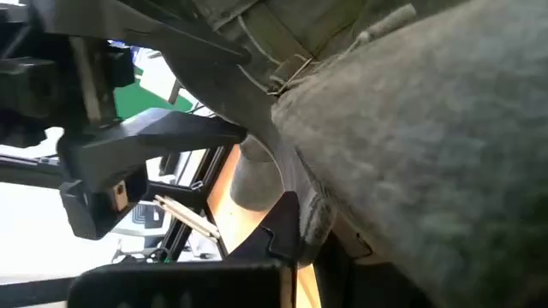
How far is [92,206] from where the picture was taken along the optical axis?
153 mm

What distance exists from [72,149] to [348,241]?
139 millimetres

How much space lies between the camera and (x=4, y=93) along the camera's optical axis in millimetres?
121

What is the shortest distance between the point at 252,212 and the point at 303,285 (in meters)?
0.158

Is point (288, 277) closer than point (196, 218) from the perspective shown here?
Yes

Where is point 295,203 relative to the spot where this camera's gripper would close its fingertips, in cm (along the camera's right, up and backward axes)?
(-0.5, 0.3, 1.7)

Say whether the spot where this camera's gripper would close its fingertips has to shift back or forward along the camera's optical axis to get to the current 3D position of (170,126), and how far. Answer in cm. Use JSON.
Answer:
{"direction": "forward", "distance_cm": 4.6}

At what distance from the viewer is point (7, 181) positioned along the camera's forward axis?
42.6 centimetres

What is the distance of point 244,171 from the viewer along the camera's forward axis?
0.443 m

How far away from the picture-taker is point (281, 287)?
3.5 cm

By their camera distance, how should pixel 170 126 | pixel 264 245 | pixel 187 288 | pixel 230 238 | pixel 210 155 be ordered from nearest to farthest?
pixel 187 288
pixel 264 245
pixel 170 126
pixel 230 238
pixel 210 155

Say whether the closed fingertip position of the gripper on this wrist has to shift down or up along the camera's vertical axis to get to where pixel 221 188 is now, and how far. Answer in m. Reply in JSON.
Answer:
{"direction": "down", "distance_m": 0.051}

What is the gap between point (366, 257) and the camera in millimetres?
60

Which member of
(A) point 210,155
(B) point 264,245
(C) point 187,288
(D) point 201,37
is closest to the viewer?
(C) point 187,288

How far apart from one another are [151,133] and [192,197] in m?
0.473

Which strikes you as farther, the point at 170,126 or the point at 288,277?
the point at 170,126

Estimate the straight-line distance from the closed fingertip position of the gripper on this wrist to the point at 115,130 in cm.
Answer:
11.1

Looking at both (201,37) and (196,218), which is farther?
(196,218)

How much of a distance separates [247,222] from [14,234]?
2.354 meters

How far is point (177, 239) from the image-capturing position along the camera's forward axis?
658 millimetres

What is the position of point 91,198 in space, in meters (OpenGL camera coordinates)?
(-0.103, -0.024, -0.152)

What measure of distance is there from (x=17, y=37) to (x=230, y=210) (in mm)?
435

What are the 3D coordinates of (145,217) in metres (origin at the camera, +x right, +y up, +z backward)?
(-0.958, -0.451, -1.997)

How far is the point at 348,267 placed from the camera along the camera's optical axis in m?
0.061

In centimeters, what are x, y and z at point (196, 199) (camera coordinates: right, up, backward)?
(-17.7, -9.6, -59.8)

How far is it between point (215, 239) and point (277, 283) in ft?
1.779

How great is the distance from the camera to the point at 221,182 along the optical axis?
1.908ft
